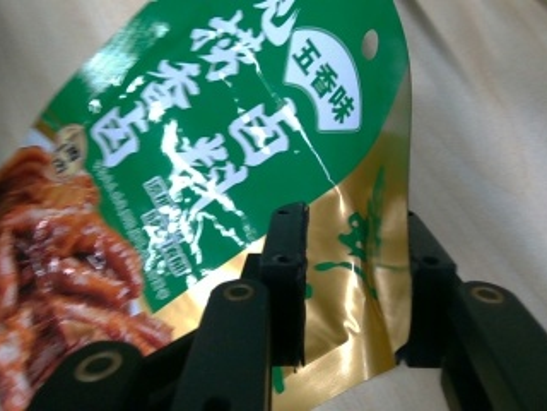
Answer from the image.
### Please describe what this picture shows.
A shiny green and gold packet with Chinese characters and a picture of reddish-brown food is seen between black gripper fingers, above a pale, light-coloured surface.

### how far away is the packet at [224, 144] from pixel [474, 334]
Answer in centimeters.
10.1 centimeters

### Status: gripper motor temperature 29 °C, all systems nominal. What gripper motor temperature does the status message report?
The reported gripper motor temperature is 29 °C.

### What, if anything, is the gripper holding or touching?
A green and gold food packet.

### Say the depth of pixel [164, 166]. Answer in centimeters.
14.2 centimeters

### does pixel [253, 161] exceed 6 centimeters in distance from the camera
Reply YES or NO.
YES

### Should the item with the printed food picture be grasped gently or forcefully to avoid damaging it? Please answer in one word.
Gently

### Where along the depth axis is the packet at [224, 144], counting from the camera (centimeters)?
13.5 centimeters

